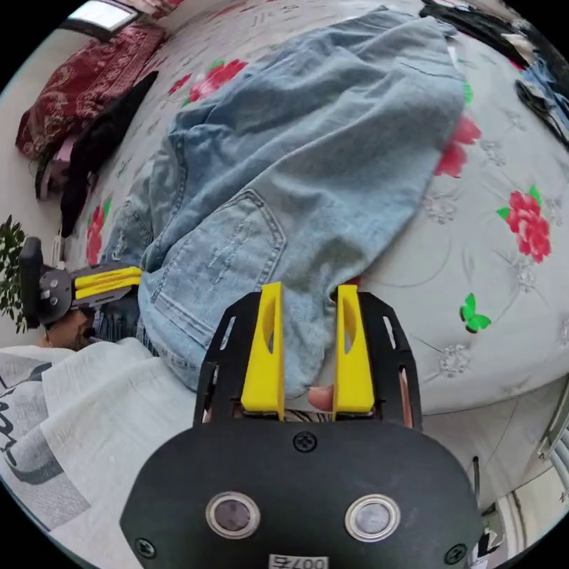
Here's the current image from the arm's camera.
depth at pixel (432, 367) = 0.144 m
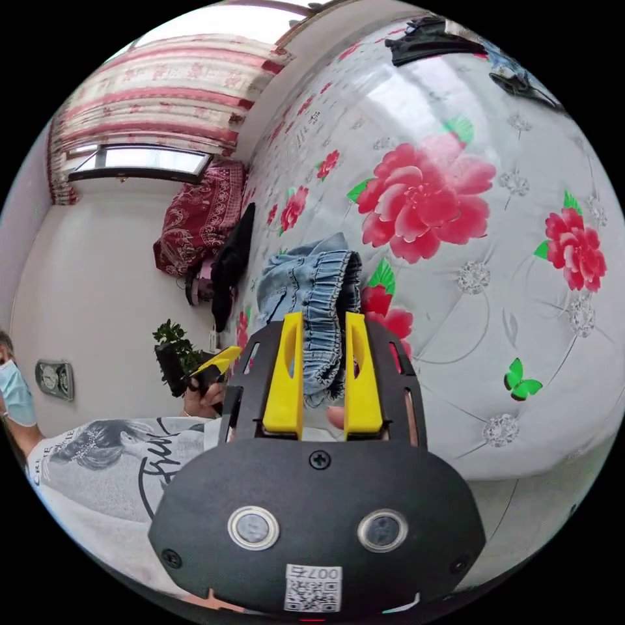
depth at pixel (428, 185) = 0.175 m
